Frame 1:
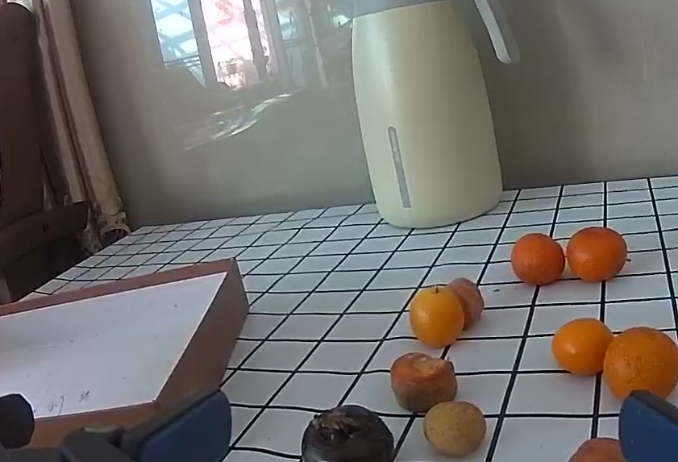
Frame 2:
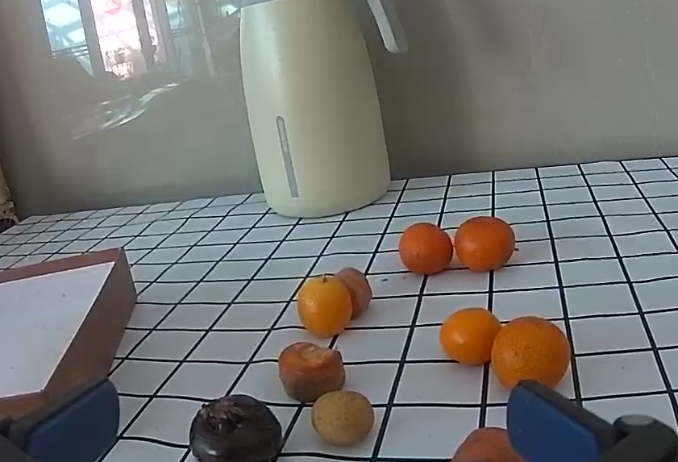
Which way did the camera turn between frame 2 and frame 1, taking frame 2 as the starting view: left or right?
left
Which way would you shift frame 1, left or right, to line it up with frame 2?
left
